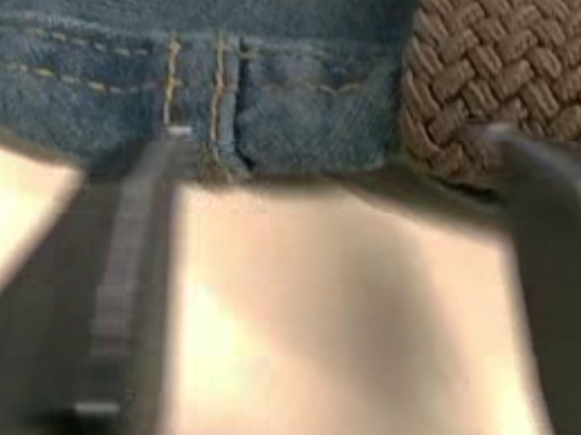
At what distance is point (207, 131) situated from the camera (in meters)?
0.121

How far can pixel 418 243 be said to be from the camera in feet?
0.438

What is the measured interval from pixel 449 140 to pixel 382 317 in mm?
31

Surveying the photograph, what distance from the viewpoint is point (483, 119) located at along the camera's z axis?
0.107 m

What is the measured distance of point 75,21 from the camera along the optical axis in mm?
127

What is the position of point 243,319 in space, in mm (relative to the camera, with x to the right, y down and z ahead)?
(-7, 14, 126)

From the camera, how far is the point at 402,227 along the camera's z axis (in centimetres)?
13.5

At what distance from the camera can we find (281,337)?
12.4 cm

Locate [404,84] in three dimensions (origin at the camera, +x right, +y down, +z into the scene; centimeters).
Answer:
(1.5, -1.7, 11.2)

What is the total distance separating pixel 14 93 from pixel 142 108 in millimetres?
19

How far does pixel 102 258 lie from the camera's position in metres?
0.071

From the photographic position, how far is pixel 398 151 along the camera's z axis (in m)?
0.123

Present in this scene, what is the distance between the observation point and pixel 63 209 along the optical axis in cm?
7.8

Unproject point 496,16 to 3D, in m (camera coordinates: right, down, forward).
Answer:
(0.027, -0.026, 0.112)

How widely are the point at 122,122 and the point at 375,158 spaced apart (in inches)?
1.40

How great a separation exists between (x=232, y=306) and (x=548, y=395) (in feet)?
0.177
